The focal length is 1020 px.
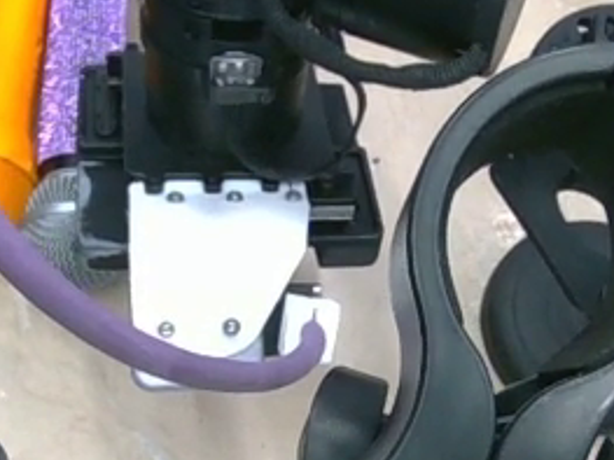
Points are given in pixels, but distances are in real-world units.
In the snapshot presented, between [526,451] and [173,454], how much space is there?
0.343 metres

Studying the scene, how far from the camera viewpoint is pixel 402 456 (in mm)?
137

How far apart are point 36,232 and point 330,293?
143mm

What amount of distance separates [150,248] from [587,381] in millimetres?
213

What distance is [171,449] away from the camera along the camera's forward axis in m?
0.457

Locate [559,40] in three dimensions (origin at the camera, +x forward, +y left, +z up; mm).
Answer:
(305, -74, 55)

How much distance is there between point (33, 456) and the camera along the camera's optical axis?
1.479 feet

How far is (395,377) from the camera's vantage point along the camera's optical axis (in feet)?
1.580

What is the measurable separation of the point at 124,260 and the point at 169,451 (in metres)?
0.134

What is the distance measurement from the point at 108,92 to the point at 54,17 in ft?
0.460

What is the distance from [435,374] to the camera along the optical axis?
139 mm

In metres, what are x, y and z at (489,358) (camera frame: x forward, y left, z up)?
(0.494, -0.089, -0.064)

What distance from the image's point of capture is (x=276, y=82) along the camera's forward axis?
1.112 ft

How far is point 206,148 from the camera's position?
0.354 m

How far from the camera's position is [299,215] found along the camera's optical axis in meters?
0.344

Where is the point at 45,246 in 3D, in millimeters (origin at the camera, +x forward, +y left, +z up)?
(455, 117, -8)

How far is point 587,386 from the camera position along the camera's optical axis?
0.134 meters
